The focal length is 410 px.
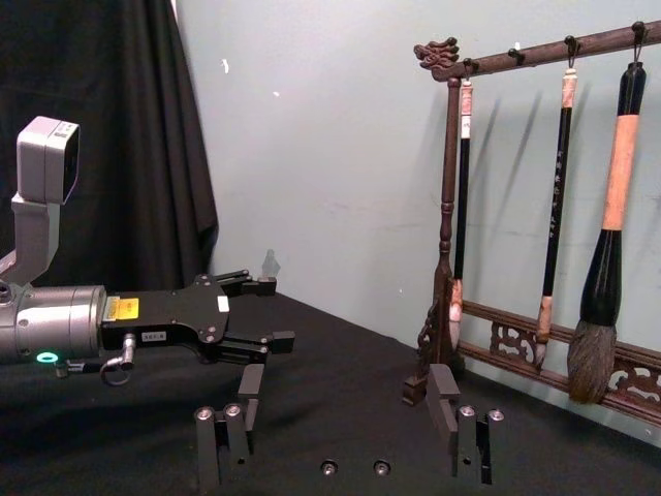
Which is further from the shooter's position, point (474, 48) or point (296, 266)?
point (296, 266)

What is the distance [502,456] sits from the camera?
12.2cm

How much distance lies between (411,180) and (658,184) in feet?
0.838

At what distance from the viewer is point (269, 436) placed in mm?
375

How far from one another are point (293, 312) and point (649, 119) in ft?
1.723

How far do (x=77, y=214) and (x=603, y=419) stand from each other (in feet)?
3.129

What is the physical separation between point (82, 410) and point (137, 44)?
0.758 metres

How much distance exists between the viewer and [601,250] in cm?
30.1

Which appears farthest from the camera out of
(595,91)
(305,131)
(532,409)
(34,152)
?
(305,131)

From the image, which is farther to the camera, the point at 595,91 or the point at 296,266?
the point at 296,266

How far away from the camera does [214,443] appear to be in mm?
127

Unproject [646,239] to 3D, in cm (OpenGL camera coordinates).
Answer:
(26.8, 0.8, -33.9)

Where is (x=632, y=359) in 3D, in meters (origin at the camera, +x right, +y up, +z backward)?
(0.235, -0.085, -0.311)

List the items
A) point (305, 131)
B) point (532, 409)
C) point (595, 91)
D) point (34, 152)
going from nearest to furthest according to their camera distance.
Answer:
point (34, 152)
point (595, 91)
point (532, 409)
point (305, 131)

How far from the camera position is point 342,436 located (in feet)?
1.237

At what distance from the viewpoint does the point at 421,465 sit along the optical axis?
33.9 cm

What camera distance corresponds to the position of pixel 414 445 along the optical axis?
36.1cm

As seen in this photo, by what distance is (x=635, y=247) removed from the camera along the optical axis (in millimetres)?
345

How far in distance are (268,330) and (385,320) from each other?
176mm

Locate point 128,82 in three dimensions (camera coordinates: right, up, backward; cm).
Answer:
(-42.4, 35.4, -85.8)

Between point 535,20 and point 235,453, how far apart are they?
44.7 cm

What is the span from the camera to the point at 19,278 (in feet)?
0.900

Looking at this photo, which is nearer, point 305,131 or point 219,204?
point 305,131
